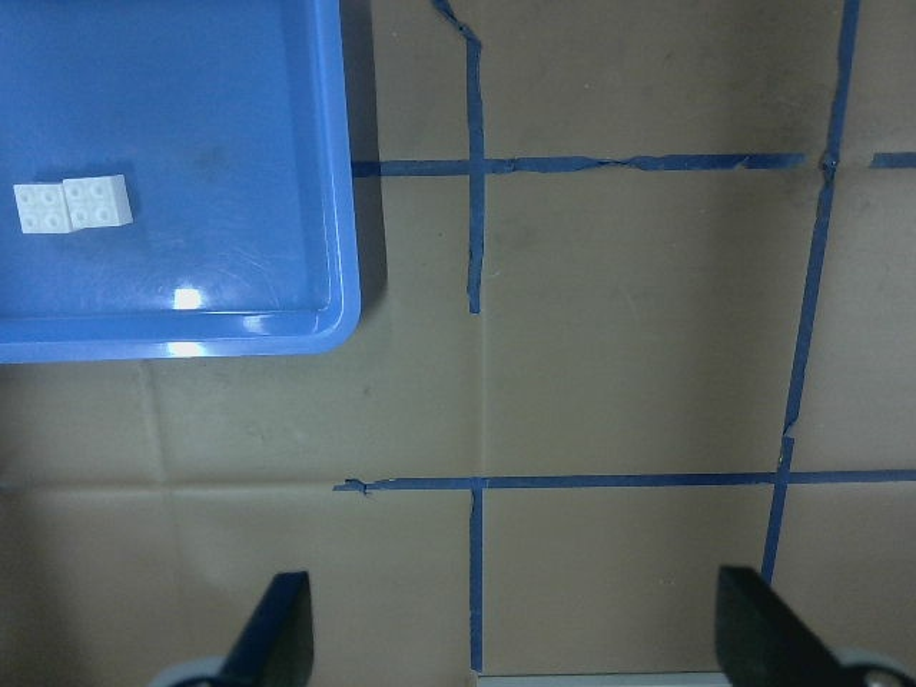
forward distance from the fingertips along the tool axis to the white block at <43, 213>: 0.292 metres.
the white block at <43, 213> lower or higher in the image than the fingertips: Higher.
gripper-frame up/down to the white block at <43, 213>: 0.112 metres up.
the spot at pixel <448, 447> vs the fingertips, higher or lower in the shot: Higher.
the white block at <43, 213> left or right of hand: Left.
